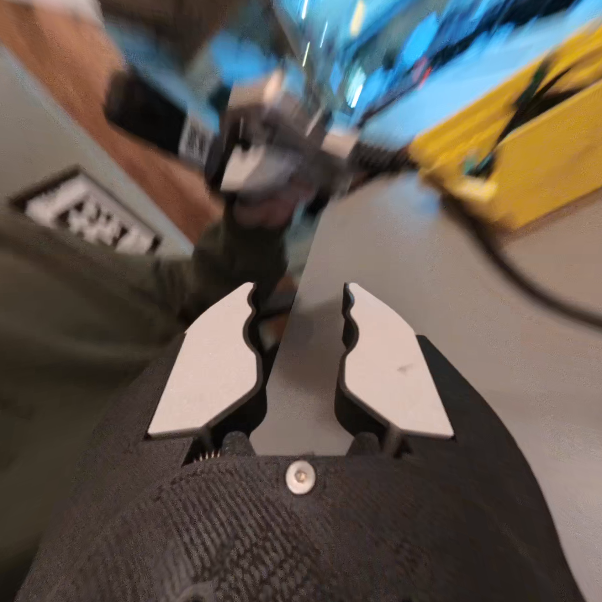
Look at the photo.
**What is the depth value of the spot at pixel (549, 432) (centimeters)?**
roughly 14.7 centimetres

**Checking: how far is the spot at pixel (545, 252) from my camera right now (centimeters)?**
roughly 23.6 centimetres

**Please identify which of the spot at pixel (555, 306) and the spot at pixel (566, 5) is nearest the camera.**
the spot at pixel (555, 306)

